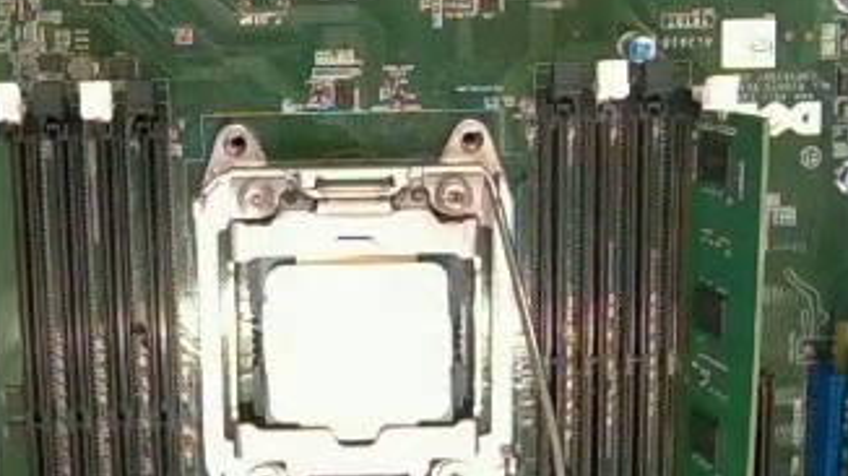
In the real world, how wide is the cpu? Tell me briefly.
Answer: Measured across, the cpu comes to 2 inches.
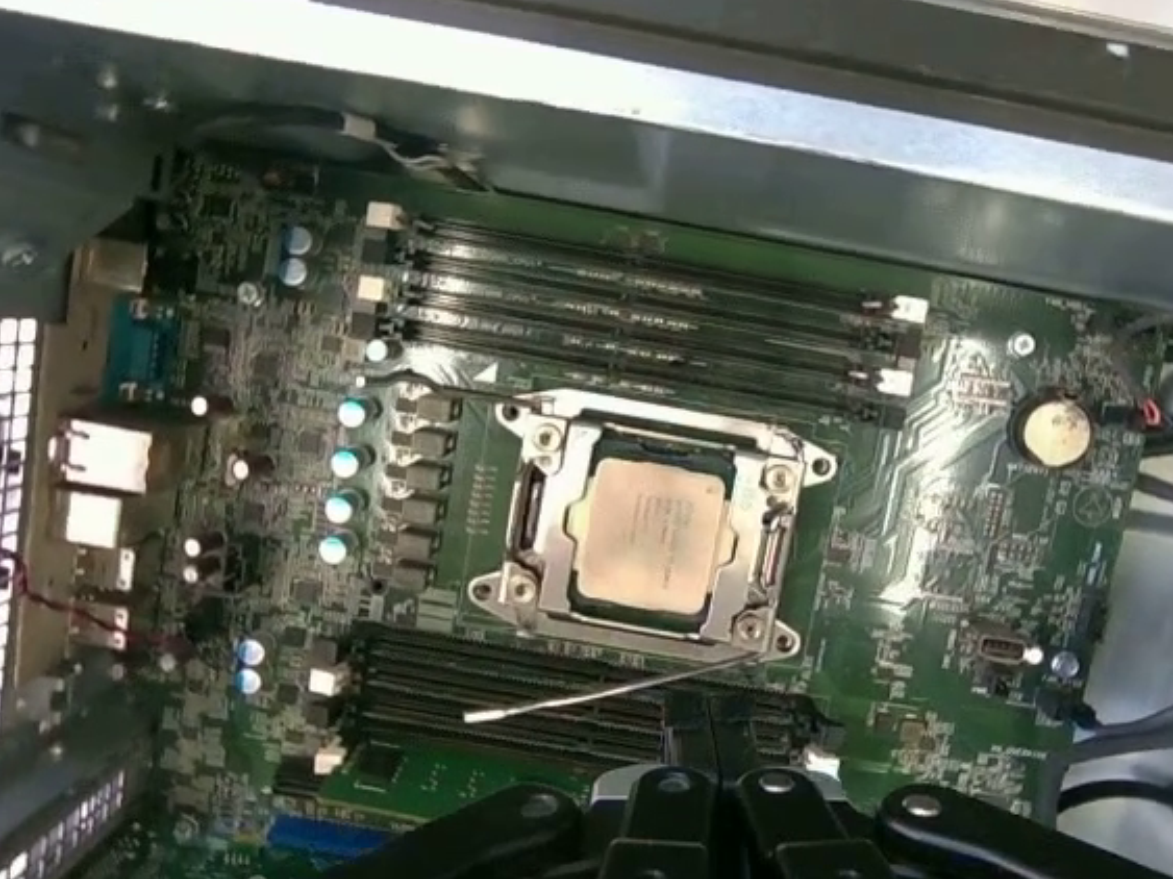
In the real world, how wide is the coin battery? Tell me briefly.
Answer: Measured across, the coin battery comes to 1 inch.
